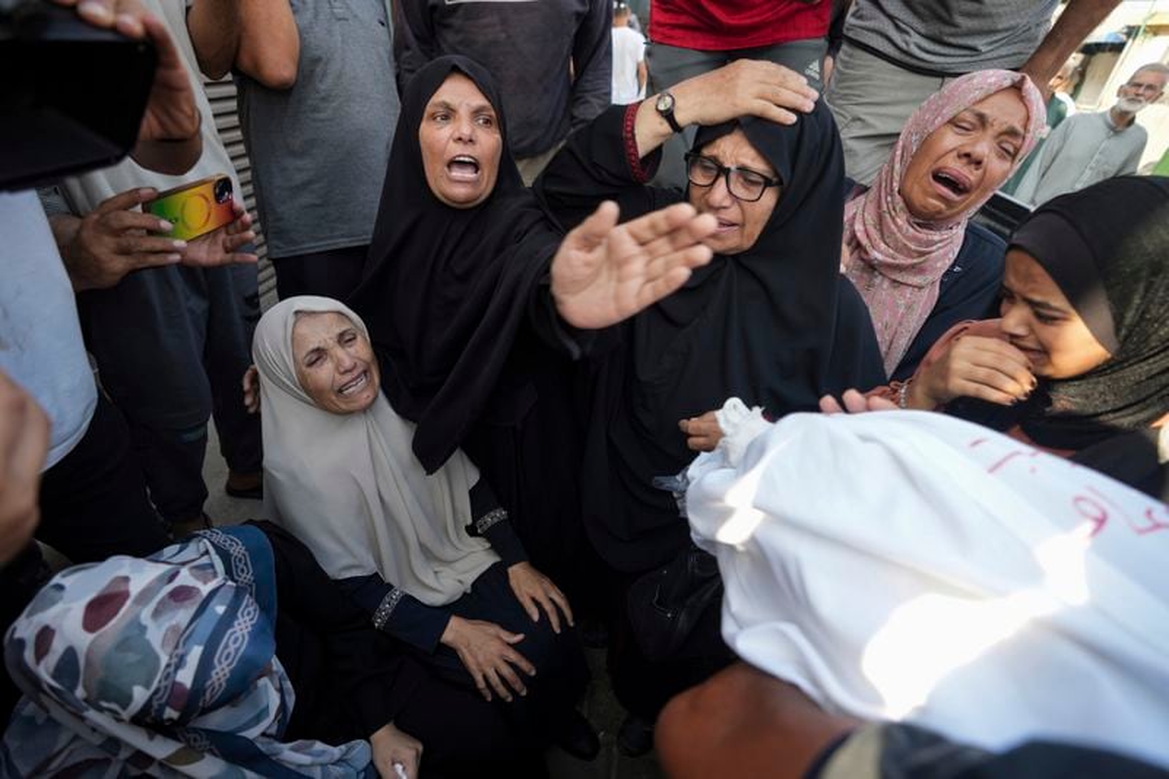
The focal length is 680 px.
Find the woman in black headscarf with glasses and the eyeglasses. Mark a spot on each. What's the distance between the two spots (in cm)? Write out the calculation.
Woman in black headscarf with glasses: at (710, 320), depth ≈ 103.2 cm
Eyeglasses: at (734, 177), depth ≈ 99.9 cm
Gap in the image plane ≈ 21.0 cm
Depth gap = 103.2 − 99.9 = 3.3 cm
Total distance = √(gap in the image plane² + depth gap²) = √(21.0² + 3.3²) = 21.3 cm
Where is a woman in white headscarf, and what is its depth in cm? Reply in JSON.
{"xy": [406, 521], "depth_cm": 110.9}
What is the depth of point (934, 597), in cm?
51.1
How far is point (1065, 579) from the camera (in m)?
0.488
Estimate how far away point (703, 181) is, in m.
1.024
